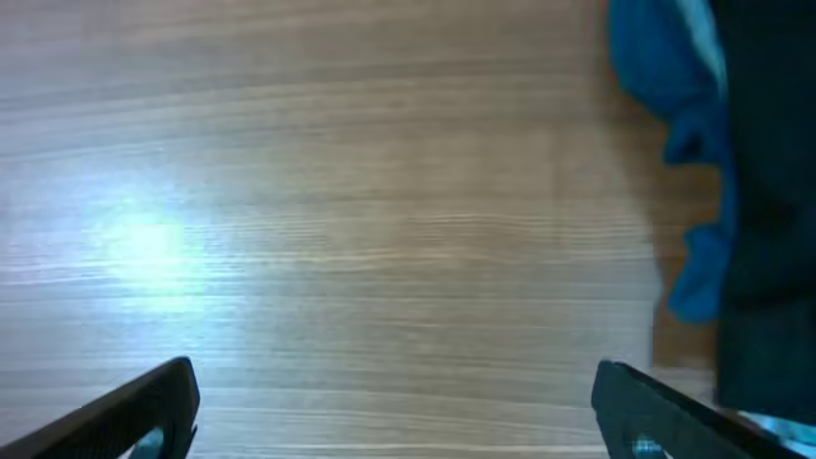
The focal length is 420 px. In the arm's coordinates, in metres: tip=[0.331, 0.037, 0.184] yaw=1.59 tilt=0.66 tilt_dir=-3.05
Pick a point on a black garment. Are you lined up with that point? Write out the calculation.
Black garment: pixel (766, 352)
Spot straight below the gripper: (421, 343)
Error right in the image ≈ 0.187 m
Error up in the image ≈ -0.001 m
Image right, in the arm's axes = (cos(yaw), sin(yaw)) = (cos(1.59), sin(1.59)) = (-0.019, 1.000)
Image up, in the arm's axes = (-sin(yaw), cos(yaw)) = (-1.000, -0.019)
Move = error right · image right + error up · image up = 0.187 · (-0.019, 1.000) + (-0.001) · (-1.000, -0.019) = (-0.003, 0.187) m
Target = tip + move = (0.331, 0.037) + (-0.003, 0.187) = (0.328, 0.224) m
Length of the move = √((-0.003)² + 0.187²) = 0.187 m
Lined up (within 0.02 m)? 0.187 ≥ 0.02, so no
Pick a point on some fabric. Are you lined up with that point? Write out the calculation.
Fabric: pixel (664, 46)
Spot straight below the gripper: (421, 343)
Error right in the image ≈ 0.174 m
Error up in the image ≈ 0.205 m
Image right, in the arm's axes = (cos(yaw), sin(yaw)) = (cos(1.59), sin(1.59)) = (-0.019, 1.000)
Image up, in the arm's axes = (-sin(yaw), cos(yaw)) = (-1.000, -0.019)
Move = error right · image right + error up · image up = 0.174 · (-0.019, 1.000) + 0.205 · (-1.000, -0.019) = (-0.208, 0.170) m
Target = tip + move = (0.331, 0.037) + (-0.208, 0.170) = (0.123, 0.207) m
Length of the move = √((-0.208)² + 0.170²) = 0.269 m
Lined up (within 0.02 m)? 0.269 ≥ 0.02, so no
